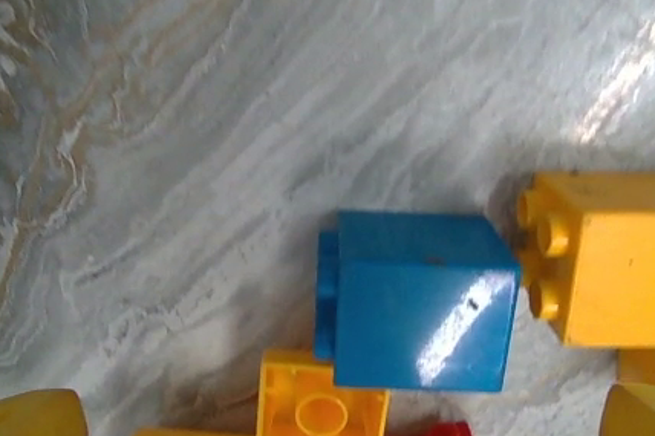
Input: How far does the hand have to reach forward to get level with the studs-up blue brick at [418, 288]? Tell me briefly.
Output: 1.5 in more.
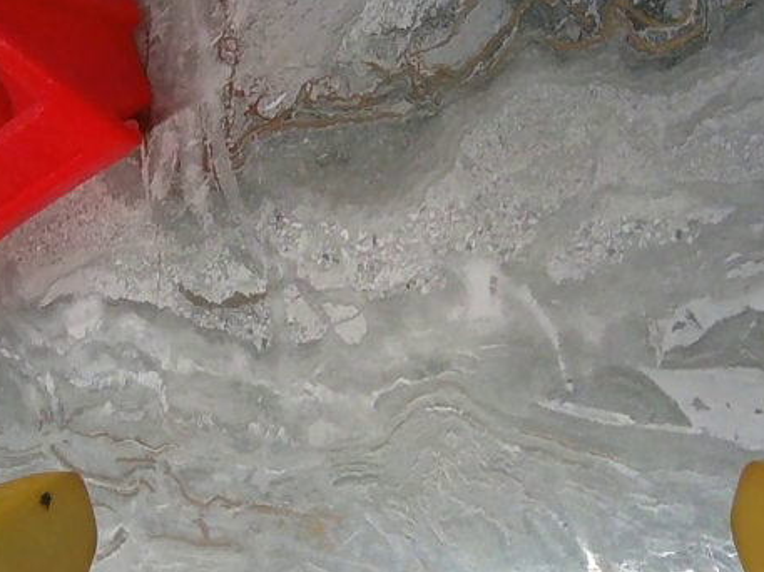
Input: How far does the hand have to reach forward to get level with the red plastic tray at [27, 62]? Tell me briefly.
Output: 4.8 in more.
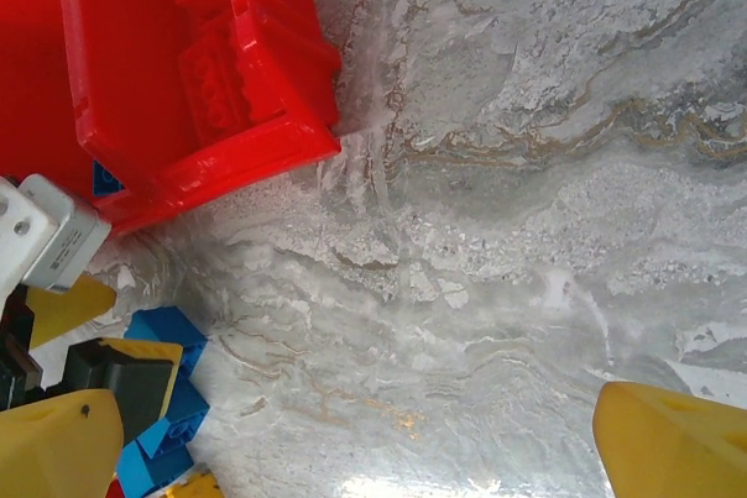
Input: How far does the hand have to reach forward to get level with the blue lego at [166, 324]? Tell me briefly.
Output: 7.3 in more.
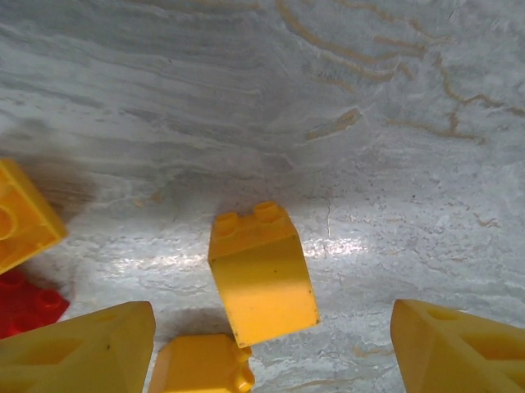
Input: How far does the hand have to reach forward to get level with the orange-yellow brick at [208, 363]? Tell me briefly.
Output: 0.8 in more.
